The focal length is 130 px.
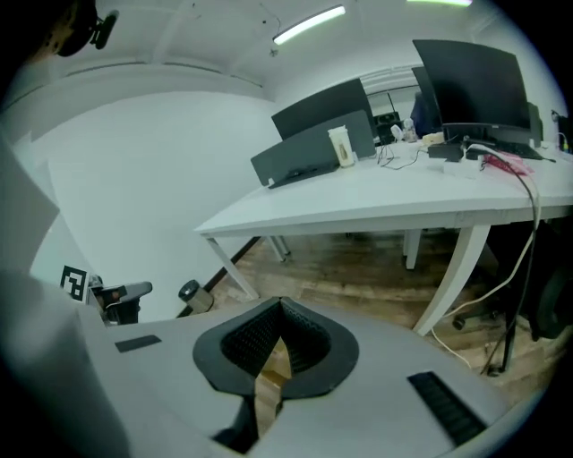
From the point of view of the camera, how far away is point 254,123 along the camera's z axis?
2.14m

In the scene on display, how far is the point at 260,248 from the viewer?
1.82 metres

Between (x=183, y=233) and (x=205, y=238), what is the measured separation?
2.441 feet

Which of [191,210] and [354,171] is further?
[191,210]

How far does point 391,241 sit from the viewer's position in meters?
1.03

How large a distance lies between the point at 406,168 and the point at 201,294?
167.9cm

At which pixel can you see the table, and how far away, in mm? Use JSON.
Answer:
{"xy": [402, 193], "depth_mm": 220}

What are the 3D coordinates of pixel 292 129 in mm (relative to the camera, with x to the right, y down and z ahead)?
(42, -671, 787)

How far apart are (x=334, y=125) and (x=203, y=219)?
152.0 cm

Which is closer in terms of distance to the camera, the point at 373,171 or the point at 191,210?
the point at 373,171

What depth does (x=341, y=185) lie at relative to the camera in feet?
1.31

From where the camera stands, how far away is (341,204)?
0.930ft

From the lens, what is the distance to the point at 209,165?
4.869 ft

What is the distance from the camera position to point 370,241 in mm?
1150

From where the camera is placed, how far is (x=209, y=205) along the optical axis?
148.5 centimetres

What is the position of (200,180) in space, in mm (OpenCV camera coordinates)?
(-1003, -579, 1397)

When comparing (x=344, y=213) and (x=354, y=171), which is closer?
(x=344, y=213)

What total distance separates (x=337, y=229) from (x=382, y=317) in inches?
29.29
